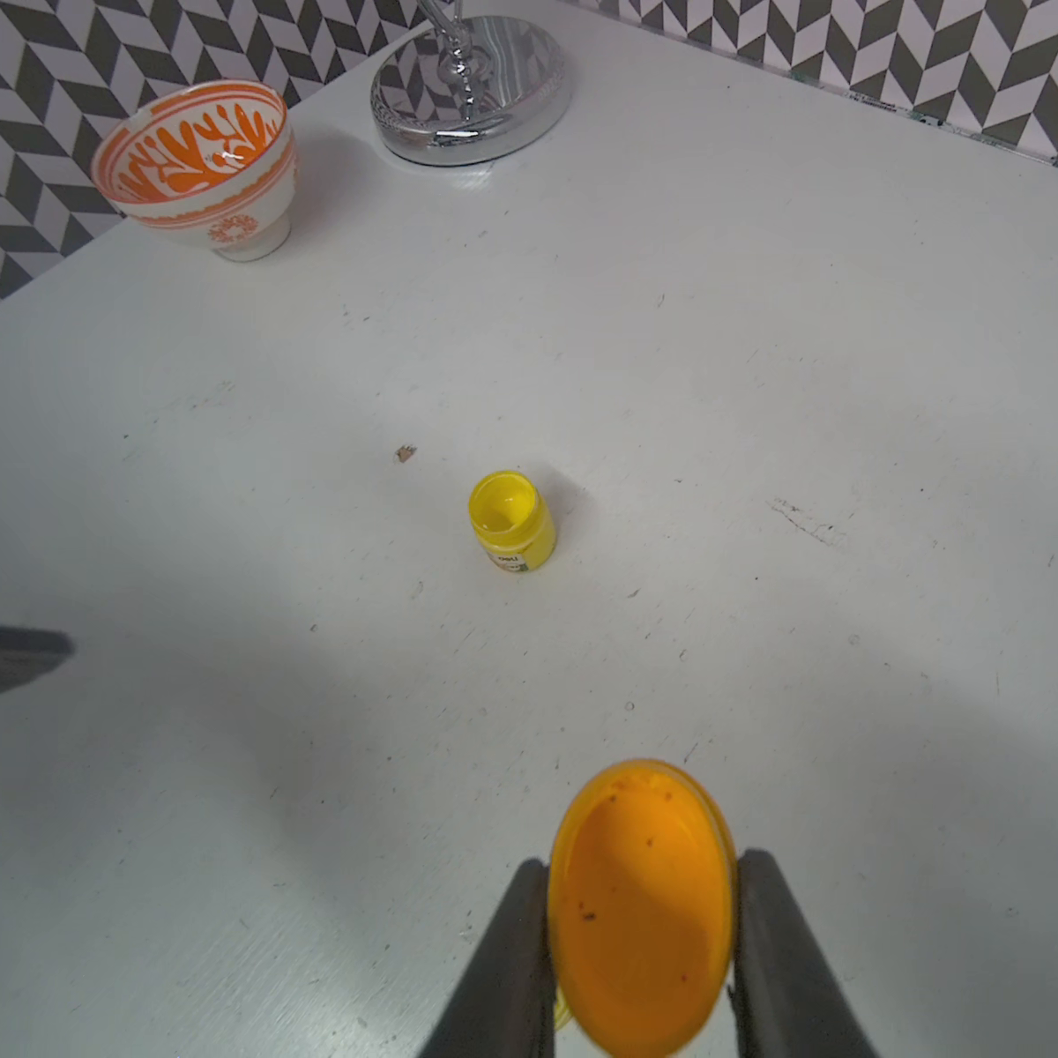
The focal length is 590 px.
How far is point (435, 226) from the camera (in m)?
0.396
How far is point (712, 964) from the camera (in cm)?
8.1
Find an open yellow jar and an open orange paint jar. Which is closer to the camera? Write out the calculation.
Open yellow jar: at (511, 521), depth ≈ 26.2 cm
Open orange paint jar: at (641, 915), depth ≈ 8.4 cm
Comparison: 8.4 < 26.2
Closer: open orange paint jar
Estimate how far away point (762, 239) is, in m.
0.371
